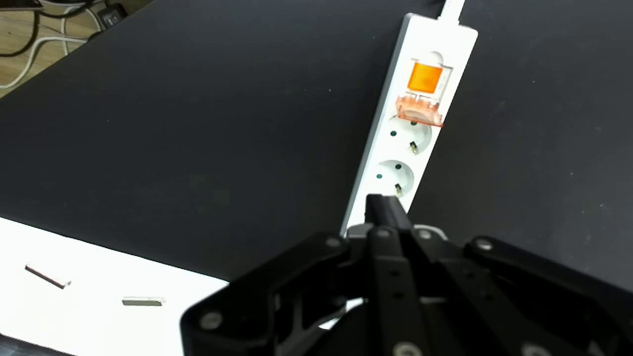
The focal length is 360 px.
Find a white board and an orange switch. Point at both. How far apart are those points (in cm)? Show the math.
White board: pixel (89, 316), depth ≈ 47.2 cm
Orange switch: pixel (426, 77), depth ≈ 27.3 cm
Offset across the image ≈ 45.6 cm
Depth offset = 47.2 - 27.3 = 19.9 cm
Total distance = sqrt(offset across the image^2 + depth offset^2) = sqrt(45.6^2 + 19.9^2) = 49.8 cm
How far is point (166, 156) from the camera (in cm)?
36.5
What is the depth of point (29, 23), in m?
1.082
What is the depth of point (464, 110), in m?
0.319
